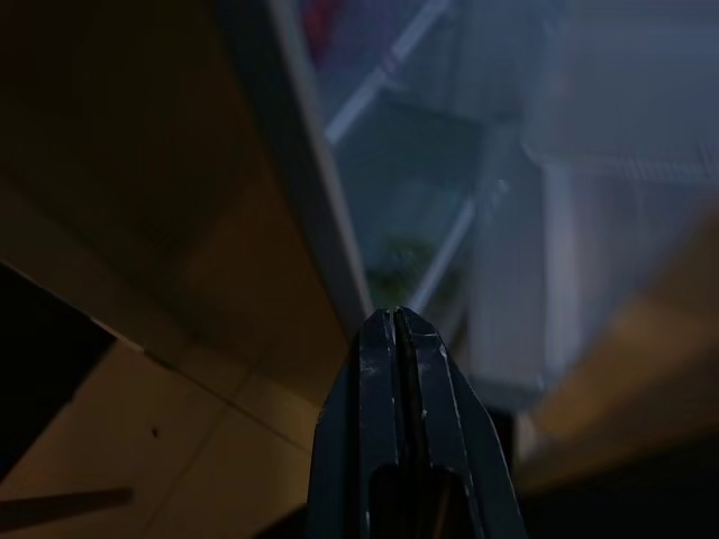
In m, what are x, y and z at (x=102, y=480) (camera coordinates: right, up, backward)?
(-0.475, -0.385, -0.817)

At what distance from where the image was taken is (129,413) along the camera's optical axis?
2.843 ft

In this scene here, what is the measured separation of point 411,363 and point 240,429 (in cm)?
83.1

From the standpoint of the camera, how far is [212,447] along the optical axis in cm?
82.5

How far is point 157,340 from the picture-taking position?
0.855 m

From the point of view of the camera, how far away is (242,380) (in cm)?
86.6

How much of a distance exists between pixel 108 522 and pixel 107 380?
26.0 cm

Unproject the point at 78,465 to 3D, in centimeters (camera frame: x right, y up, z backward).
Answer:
(-53.0, -36.5, -83.2)

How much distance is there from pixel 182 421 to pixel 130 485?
5.36 inches

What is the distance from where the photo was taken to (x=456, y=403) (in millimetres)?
75

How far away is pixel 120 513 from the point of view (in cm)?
79.6

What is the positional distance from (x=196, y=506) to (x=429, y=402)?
0.874 metres

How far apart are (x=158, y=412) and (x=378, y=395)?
36.02 inches

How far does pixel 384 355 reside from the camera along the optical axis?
85 mm

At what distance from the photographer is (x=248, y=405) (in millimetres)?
844

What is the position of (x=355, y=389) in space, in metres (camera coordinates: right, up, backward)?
(-0.001, -0.021, -0.079)

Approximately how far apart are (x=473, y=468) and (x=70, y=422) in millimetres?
1030

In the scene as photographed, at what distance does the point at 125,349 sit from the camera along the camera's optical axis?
0.931 metres
